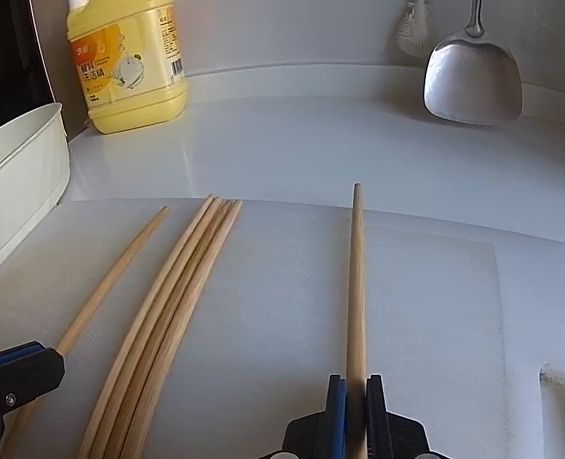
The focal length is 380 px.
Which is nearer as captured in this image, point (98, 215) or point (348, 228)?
point (348, 228)

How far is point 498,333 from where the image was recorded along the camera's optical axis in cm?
13.2

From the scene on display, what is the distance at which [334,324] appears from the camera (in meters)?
0.149

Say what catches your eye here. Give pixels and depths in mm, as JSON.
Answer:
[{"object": "white brush", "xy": [415, 31], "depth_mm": 348}]

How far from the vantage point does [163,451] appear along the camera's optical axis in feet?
0.374

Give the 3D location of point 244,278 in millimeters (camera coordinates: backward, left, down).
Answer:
(-178, 18, 23)

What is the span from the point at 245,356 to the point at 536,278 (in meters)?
0.141

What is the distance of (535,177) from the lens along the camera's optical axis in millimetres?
244

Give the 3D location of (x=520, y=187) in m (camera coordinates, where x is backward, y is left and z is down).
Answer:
(-0.233, -0.167, -0.037)

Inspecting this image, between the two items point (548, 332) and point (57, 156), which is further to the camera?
point (57, 156)

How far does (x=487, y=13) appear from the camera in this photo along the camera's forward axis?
0.318m

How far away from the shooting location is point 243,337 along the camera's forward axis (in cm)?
15.1

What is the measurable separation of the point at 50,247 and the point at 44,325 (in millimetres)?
83

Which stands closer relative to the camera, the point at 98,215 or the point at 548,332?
the point at 548,332

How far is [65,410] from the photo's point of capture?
13.2cm

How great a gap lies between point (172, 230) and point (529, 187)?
0.802 ft

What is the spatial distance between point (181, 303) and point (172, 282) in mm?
16

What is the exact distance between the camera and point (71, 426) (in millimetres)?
125
